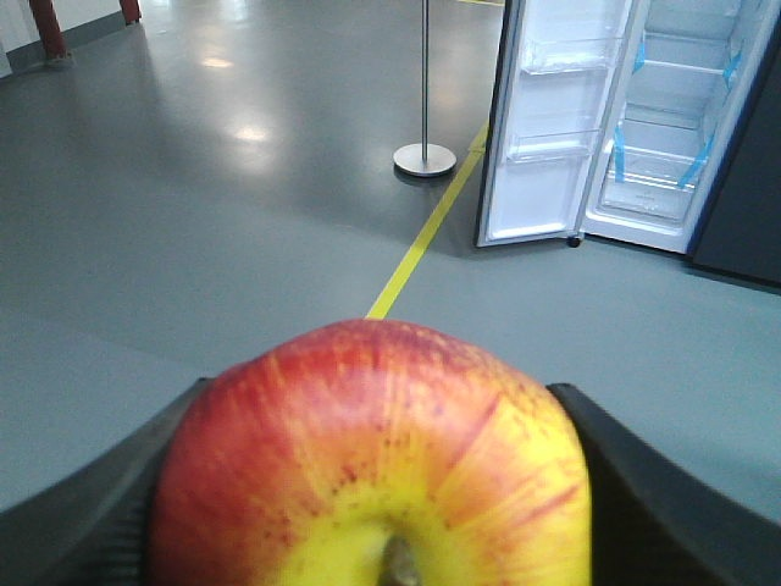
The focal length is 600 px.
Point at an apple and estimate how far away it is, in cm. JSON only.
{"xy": [375, 452], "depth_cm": 8.4}
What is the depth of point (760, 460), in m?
1.469
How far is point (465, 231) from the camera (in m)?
2.239
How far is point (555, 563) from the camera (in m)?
0.084
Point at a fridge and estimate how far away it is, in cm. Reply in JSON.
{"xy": [622, 94], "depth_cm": 187.0}
